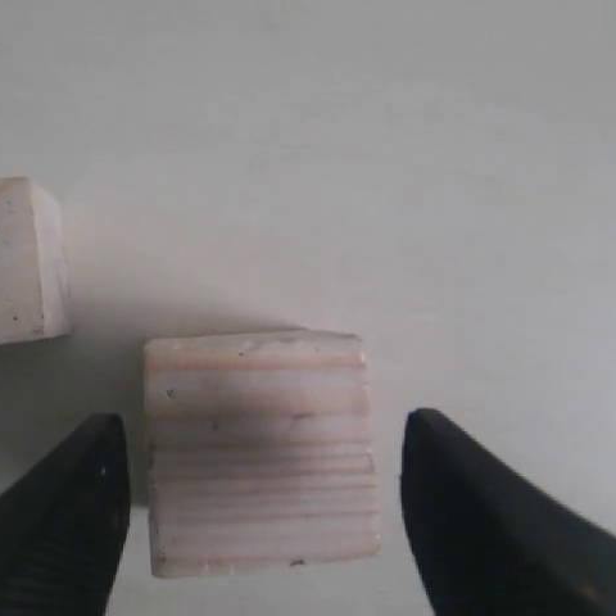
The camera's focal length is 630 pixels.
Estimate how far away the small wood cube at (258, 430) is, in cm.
13.4
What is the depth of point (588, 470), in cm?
20.0
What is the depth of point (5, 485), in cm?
17.9
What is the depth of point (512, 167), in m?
0.207
